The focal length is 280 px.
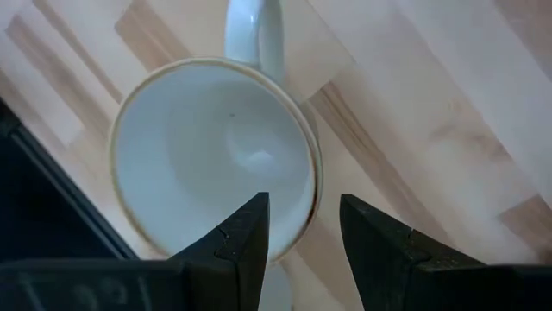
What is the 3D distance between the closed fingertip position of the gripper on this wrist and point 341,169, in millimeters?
123

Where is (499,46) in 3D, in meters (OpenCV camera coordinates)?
(0.145, -0.074, 0.183)

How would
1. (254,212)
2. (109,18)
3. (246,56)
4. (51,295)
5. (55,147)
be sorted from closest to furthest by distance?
(51,295), (254,212), (246,56), (109,18), (55,147)

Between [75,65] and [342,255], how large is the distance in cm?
30.5

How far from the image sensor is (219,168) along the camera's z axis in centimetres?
19.4

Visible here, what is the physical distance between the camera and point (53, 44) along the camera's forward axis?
266 mm

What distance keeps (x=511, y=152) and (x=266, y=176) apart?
0.175 meters

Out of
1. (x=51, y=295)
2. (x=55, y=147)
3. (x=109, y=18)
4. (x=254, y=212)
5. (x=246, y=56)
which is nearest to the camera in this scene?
(x=51, y=295)

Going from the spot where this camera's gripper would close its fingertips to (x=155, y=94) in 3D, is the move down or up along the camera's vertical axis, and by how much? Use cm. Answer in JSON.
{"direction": "up", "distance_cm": 4.8}

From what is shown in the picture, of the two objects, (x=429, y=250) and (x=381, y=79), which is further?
(x=381, y=79)

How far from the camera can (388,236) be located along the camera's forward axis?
0.224ft

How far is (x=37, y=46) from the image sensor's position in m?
0.271

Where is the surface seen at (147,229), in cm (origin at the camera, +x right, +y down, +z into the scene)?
(-6.9, 3.7, 14.5)

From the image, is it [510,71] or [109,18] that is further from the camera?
[109,18]

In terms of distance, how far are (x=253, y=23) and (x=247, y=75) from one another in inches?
0.90

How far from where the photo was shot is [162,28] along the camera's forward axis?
23.6cm

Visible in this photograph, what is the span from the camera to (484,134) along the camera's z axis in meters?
0.197

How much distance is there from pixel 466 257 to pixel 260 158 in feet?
0.519

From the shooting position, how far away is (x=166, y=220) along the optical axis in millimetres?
153

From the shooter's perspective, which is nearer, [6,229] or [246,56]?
[246,56]

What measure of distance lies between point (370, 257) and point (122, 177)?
0.400 ft

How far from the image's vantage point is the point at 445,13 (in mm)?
186

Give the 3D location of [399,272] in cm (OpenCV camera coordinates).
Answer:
(2.7, 2.6, 6.2)

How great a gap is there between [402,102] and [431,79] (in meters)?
0.024

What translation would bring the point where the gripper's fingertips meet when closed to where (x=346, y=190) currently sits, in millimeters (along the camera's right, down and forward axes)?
(43, 8, 119)

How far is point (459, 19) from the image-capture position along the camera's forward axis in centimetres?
18.5

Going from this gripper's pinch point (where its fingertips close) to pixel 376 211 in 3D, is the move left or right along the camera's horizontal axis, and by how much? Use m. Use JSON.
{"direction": "right", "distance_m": 0.019}
